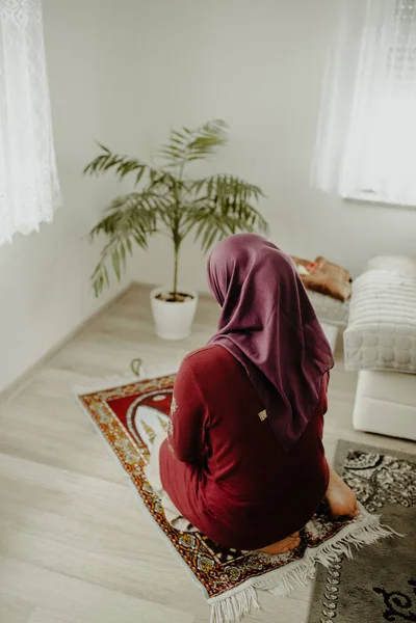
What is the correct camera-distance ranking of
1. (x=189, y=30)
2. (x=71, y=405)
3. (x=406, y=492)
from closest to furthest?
(x=406, y=492) → (x=71, y=405) → (x=189, y=30)

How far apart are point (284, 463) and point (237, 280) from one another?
55 centimetres

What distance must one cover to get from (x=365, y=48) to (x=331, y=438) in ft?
6.26

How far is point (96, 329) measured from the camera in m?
3.36

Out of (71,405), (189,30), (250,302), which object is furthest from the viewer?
(189,30)

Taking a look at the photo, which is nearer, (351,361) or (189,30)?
(351,361)

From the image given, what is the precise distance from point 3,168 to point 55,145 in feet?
1.88

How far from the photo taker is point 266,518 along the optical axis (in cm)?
181

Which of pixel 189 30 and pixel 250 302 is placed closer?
pixel 250 302

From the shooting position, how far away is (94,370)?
296cm

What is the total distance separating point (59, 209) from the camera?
9.61 feet

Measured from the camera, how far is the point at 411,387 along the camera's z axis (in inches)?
95.0

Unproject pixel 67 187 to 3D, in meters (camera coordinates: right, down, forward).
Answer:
(-0.69, -0.60, 2.95)

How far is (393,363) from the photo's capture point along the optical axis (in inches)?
94.9

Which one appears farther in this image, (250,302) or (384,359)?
(384,359)

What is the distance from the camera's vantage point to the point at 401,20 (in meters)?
2.91

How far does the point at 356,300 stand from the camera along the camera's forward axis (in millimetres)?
2785

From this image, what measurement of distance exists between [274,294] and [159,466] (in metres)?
0.83

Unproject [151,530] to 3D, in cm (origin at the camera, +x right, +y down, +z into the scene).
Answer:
(-19, 73, 202)

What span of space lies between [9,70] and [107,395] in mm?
1397

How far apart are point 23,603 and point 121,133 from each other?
99.8 inches

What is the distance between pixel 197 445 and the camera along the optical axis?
1.78 meters

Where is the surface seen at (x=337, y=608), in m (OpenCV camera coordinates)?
(0.37, 0.86, 1.75)
